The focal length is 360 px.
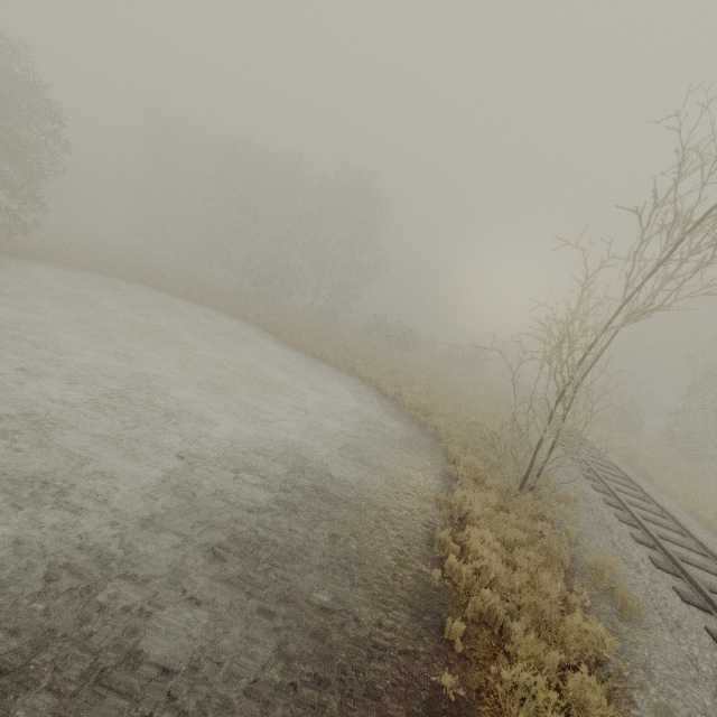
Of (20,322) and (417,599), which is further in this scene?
(20,322)

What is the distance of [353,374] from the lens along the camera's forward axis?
63.6 feet

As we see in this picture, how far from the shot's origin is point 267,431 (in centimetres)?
965

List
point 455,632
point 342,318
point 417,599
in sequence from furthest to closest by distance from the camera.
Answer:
point 342,318 → point 417,599 → point 455,632

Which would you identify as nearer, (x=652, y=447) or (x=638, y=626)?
(x=638, y=626)

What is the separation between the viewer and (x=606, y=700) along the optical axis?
4.30m

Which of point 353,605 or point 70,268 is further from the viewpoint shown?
point 70,268

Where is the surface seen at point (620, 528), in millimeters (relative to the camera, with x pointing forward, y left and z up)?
(8859, -6465, -4194)

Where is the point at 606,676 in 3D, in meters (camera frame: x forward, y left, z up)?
(4.90, -3.39, -4.34)

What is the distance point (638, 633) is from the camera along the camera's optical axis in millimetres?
5496

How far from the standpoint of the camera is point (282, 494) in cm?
709

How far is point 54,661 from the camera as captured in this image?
11.1ft

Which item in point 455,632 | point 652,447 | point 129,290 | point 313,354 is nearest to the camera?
point 455,632

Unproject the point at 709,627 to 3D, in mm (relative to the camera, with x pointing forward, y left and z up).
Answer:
(5840, -5721, -4389)

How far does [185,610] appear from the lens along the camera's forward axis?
4258 mm

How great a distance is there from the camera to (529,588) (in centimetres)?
598

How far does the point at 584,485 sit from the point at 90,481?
42.4 ft

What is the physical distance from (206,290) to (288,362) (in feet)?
64.3

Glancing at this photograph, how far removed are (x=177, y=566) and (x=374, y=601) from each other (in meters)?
2.80

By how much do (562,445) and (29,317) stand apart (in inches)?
845
